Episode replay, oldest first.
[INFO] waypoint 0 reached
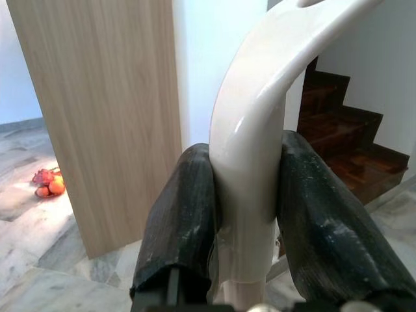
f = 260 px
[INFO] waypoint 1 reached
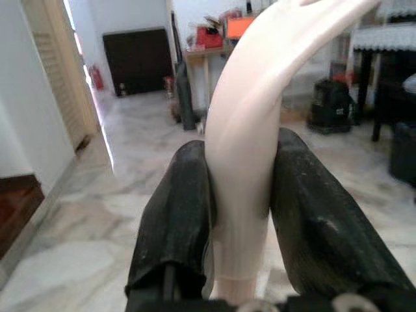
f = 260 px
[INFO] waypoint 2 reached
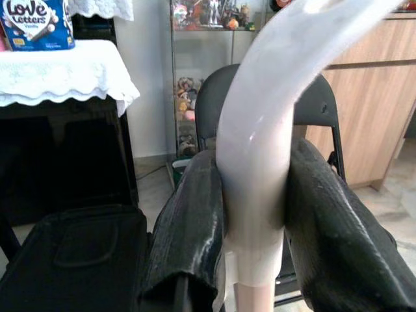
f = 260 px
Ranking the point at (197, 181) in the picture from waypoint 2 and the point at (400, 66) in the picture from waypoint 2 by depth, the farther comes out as the point at (400, 66) in the picture from waypoint 2.
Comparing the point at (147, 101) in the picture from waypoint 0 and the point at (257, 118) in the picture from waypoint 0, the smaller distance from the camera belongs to the point at (257, 118) in the picture from waypoint 0.
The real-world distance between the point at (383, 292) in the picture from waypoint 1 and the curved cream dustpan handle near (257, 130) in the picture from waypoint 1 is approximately 5.7 centimeters.
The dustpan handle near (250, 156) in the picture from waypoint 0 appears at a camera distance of 6.8 centimeters.
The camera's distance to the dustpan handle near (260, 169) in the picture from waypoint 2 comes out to 6.8 centimeters.
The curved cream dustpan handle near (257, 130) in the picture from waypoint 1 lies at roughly 6.6 centimeters from the camera.
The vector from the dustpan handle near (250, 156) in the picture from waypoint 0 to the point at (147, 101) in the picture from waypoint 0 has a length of 91.3 centimeters.
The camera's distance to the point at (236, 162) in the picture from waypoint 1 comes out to 6.9 centimeters.
